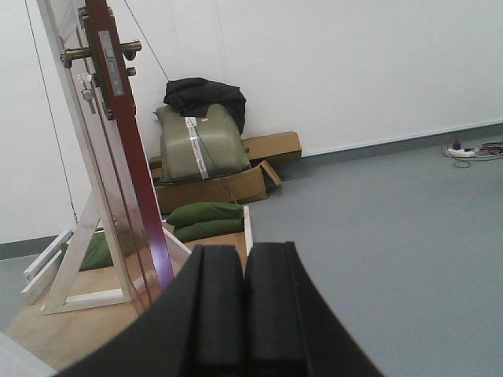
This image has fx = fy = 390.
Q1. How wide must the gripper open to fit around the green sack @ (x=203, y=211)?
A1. Best guess: 11.0 centimeters.

